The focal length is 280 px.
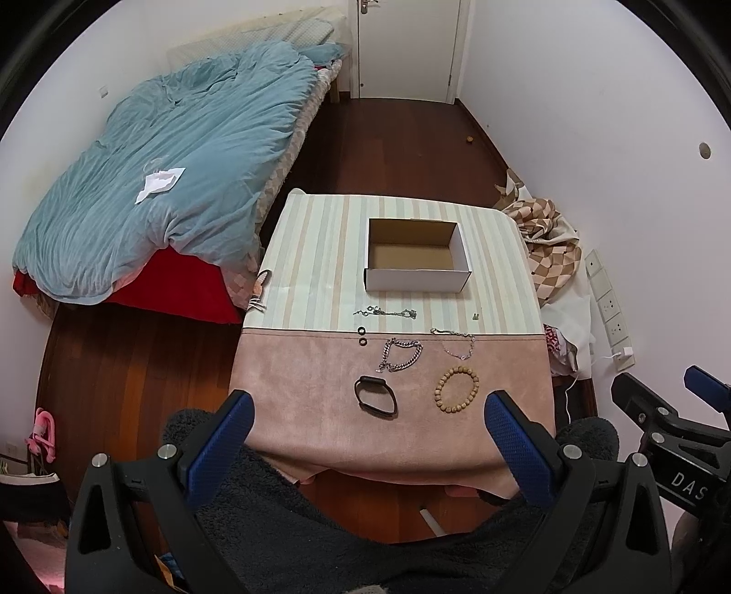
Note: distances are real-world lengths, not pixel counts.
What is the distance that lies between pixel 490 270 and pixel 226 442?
0.565 metres

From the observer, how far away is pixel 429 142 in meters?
1.569

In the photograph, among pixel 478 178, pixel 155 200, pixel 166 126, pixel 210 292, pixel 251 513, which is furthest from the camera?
pixel 478 178

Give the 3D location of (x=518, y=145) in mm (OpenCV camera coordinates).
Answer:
(839, -909, 1194)

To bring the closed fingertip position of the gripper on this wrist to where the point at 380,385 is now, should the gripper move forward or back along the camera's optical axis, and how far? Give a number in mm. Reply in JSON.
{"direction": "forward", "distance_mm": 300}

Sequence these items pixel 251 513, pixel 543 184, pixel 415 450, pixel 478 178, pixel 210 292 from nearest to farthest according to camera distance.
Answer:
1. pixel 251 513
2. pixel 415 450
3. pixel 210 292
4. pixel 543 184
5. pixel 478 178

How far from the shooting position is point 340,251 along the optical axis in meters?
0.555

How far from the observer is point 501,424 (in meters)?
0.094

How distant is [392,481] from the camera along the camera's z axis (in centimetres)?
41.4

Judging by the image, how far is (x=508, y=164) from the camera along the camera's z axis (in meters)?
1.361

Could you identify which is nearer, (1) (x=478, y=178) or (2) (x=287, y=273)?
(2) (x=287, y=273)

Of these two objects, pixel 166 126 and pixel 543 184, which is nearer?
pixel 166 126

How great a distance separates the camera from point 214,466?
71 millimetres

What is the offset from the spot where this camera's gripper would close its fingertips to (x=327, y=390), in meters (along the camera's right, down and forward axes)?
(-0.062, 0.092, 0.296)

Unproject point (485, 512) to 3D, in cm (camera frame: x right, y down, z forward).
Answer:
(37.3, 63.9, 65.3)

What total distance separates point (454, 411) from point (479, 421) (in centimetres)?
4.7

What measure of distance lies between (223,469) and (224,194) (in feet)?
1.814

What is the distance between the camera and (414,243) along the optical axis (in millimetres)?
563

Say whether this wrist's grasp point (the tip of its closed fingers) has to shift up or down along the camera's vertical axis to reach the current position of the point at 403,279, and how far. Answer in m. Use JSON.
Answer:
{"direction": "up", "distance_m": 0.088}

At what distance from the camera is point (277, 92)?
757 mm

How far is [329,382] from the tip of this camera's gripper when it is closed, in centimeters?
31.9

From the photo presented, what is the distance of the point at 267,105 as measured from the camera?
0.690 m

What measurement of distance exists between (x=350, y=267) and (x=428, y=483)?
16.73 inches

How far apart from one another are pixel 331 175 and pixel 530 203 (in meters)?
0.995

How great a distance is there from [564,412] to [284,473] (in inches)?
36.34

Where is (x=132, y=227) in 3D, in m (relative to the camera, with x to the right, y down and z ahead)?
(-0.493, -0.174, 0.417)

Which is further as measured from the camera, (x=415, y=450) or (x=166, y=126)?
(x=166, y=126)
